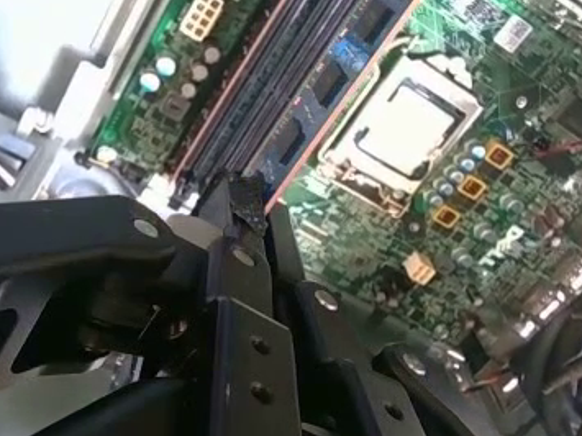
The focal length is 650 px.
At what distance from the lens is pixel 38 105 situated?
298 millimetres

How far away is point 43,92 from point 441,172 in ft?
0.628

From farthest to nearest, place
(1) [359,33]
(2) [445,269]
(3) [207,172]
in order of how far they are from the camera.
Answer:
(2) [445,269], (3) [207,172], (1) [359,33]

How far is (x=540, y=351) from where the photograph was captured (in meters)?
0.303

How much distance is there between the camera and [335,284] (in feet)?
1.130

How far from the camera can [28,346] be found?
0.317 ft

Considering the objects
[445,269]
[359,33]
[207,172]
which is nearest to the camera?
[359,33]

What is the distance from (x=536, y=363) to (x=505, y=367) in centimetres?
3.8

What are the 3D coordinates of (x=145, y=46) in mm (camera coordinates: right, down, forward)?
(-64, -75, 282)

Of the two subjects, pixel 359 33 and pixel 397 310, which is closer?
pixel 359 33

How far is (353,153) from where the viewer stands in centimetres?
30.5

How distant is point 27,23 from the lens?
0.281 metres

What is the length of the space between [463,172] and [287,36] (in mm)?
106

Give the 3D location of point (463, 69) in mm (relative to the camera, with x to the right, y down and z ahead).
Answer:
(73, -64, 292)

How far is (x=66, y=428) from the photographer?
0.230 feet

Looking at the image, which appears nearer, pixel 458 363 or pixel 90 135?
pixel 90 135

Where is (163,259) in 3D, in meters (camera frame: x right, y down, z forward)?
(-0.022, 0.007, 0.110)

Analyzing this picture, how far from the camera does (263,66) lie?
10.95 inches

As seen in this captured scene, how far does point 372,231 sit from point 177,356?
0.774ft

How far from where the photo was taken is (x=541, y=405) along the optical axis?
0.943ft

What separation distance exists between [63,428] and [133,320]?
0.039m

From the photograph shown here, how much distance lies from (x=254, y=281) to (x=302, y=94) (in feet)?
0.592

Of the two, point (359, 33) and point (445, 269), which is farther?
point (445, 269)
